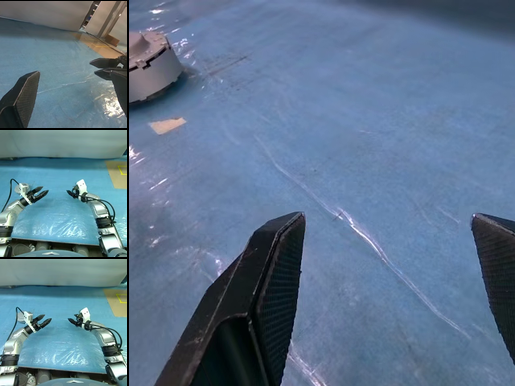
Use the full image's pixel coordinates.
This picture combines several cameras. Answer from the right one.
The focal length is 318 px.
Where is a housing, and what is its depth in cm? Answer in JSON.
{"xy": [134, 77], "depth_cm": 29.3}
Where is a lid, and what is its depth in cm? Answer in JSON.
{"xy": [130, 47], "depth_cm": 29.3}
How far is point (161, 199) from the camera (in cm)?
21.2
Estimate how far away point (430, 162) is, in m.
0.204
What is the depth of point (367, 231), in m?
0.177
